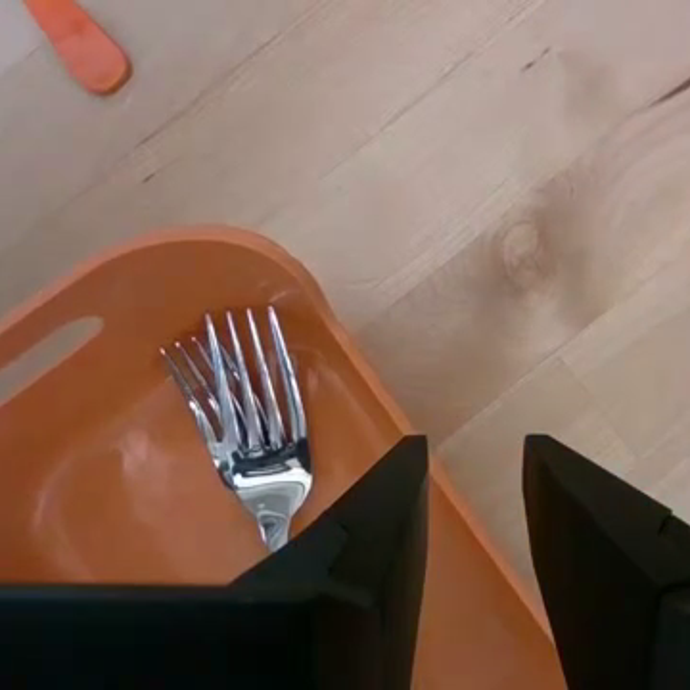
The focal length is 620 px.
Forward distance along the gripper's pointing direction, fingertips to the silver fork at column 242, row 411? Use a full sentence. Projected onto the approach axis, the distance from the fingertips to the silver fork at column 242, row 411 comes to 84 millimetres.
how should u move the fingers to reach the orange tray at column 29, row 482 (side, height, depth)
Use a full sentence. To land the fingertips on the orange tray at column 29, row 482, translate the gripper 133 millimetres to the left, 51 millimetres down and 74 millimetres forward.
Left or right of the claw is the silver fork at column 242, row 411? Use a full sentence. With the gripper as reference, the silver fork at column 242, row 411 sits to the left.
